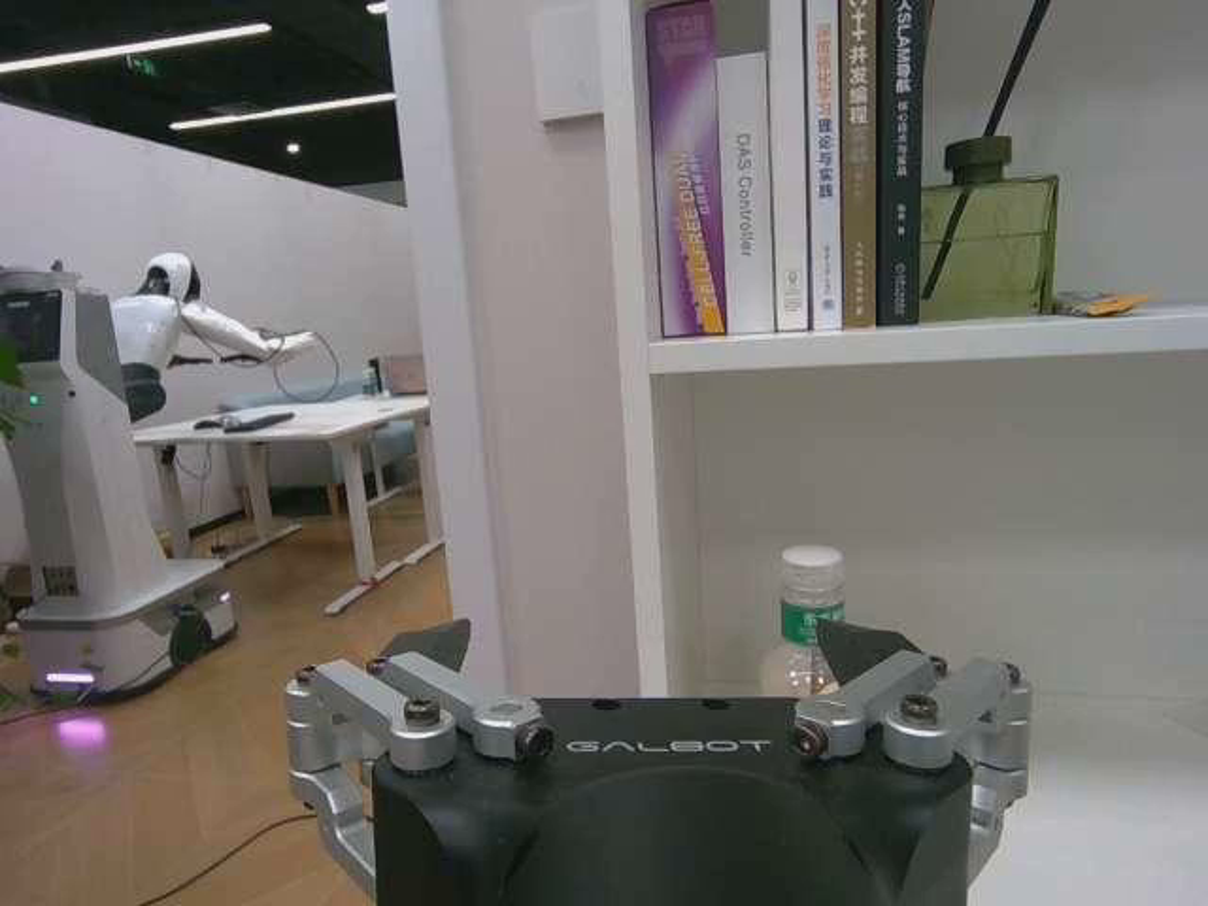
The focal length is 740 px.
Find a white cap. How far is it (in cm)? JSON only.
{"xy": [812, 567], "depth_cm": 46.8}
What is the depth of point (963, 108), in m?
0.586
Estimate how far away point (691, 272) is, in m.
0.483
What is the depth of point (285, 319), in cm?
466.2
